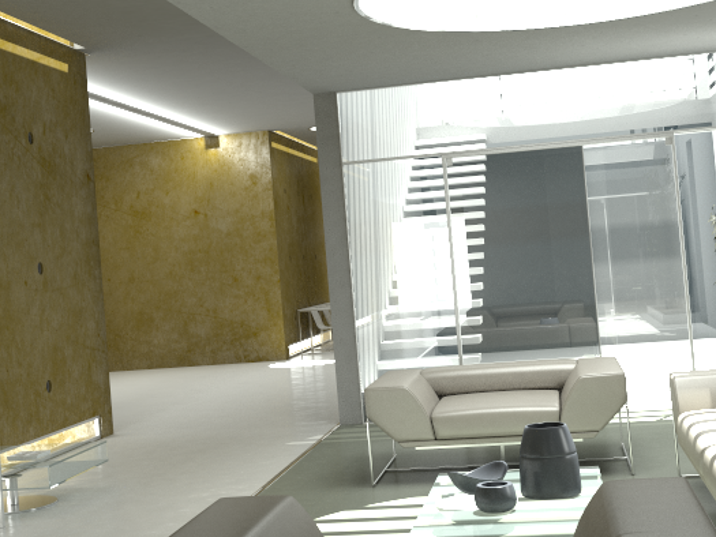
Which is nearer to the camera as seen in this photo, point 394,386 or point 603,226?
point 394,386

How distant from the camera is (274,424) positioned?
1019 centimetres

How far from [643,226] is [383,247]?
2.03 m

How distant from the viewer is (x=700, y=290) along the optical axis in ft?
50.3

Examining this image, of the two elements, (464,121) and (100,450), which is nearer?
(100,450)

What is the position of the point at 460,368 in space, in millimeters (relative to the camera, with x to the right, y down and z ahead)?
(645, 632, 7705)

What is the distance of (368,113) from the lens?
9.76m

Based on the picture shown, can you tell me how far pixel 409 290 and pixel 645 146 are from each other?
2156 mm

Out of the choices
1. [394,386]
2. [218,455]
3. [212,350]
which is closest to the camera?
[394,386]

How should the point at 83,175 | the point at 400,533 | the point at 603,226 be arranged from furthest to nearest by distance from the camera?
the point at 83,175, the point at 603,226, the point at 400,533

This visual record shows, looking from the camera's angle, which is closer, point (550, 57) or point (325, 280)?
point (550, 57)

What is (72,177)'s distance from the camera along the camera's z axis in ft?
32.5

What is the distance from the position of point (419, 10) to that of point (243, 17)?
1.26m

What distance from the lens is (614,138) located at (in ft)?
30.9

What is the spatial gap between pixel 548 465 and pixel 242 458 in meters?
3.60

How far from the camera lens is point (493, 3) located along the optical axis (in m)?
7.63

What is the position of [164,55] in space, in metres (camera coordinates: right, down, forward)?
(-1.74, -1.92, 10.77)

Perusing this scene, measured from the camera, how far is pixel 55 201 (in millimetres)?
9522

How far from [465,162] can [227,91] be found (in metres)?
4.48

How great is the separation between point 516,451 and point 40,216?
4031 millimetres

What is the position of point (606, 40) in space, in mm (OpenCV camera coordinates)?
(1723, -1589, 8414)

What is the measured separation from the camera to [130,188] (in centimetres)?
1754

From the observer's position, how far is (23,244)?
29.2ft
